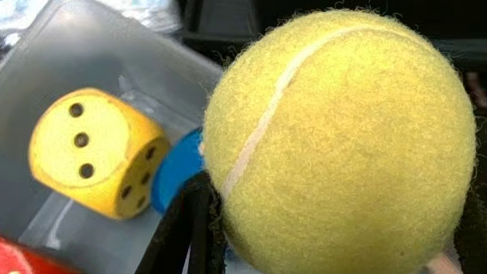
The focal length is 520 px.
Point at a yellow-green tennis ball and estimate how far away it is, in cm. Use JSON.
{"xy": [338, 152], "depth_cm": 9.0}
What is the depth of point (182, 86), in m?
0.257
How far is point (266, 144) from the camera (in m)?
0.093
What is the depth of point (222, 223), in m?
0.103
